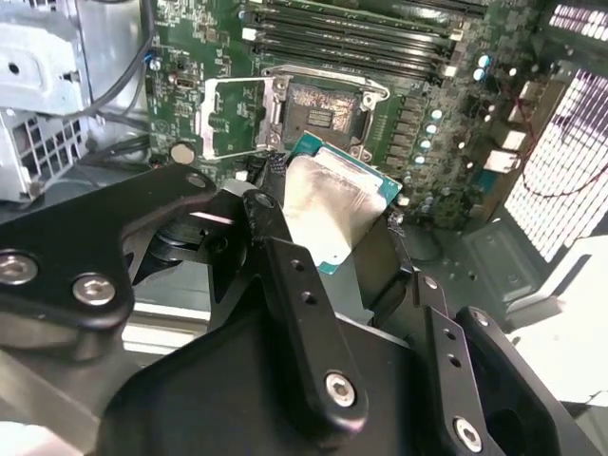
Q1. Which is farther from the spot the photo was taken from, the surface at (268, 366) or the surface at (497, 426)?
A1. the surface at (497, 426)

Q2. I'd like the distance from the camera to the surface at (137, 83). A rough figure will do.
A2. around 315mm

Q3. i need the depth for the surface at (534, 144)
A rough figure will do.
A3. around 285mm

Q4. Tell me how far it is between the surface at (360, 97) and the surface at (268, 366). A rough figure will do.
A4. around 270mm

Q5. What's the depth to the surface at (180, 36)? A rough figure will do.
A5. around 280mm

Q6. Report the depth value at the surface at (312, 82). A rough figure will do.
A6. around 295mm

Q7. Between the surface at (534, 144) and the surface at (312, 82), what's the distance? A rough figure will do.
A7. around 177mm

